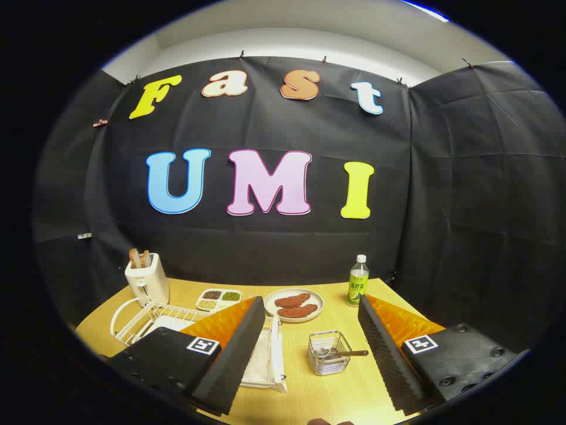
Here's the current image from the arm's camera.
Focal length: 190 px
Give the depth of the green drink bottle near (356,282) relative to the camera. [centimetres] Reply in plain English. The range from the camera to the green drink bottle near (356,282) is 54.1cm.
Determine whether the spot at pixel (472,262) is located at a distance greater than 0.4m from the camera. yes
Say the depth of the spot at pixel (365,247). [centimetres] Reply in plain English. The spot at pixel (365,247) has a depth from the camera of 87.8cm.
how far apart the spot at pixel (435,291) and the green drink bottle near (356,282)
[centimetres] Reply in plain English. Between the spot at pixel (435,291) and the green drink bottle near (356,282), the distance is 61.3cm.
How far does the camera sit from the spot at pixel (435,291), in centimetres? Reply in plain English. The camera sees the spot at pixel (435,291) at a depth of 69.3cm.
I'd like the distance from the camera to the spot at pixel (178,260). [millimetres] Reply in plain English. Looking through the camera, the spot at pixel (178,260) is about 760mm away.
